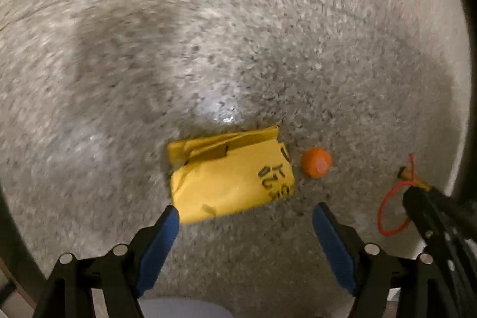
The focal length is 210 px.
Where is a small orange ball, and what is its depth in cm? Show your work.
Pixel: (315, 162)
Edge pixels: (307, 175), (323, 149)
Apparent size = √((323 - 307)² + (175 - 149)²) = 31 px
True size ≈ 2.8 cm
Distance from the camera = focal length × true size / apparent size = 210 × 2.8 / 31 = 19.0 cm
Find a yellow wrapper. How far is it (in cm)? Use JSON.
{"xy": [252, 165], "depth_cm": 13.8}
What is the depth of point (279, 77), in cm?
16.5
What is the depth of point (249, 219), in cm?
19.7
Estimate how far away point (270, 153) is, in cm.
14.3
